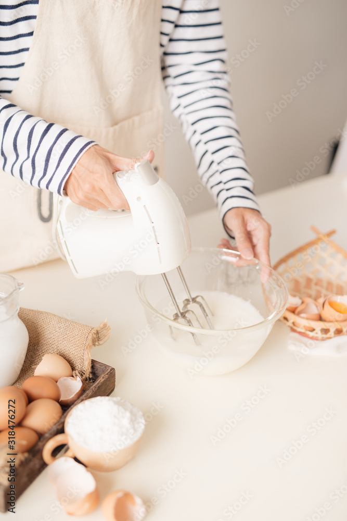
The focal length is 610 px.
From one end to the other, the cracked egg shell located at <74, 486> is roughly 7 centimeters.
In reality, the cracked egg shell located at <74, 486> is 4 centimeters wide.
The brown egg located at <41, 414> has a width of 5 centimeters.
The nearer to the camera, of the cracked egg shell located at <74, 486> and the burlap cloth located at <59, 342>, is the cracked egg shell.
Looking through the camera, the brown egg located at <41, 414> is about 71 centimeters away.
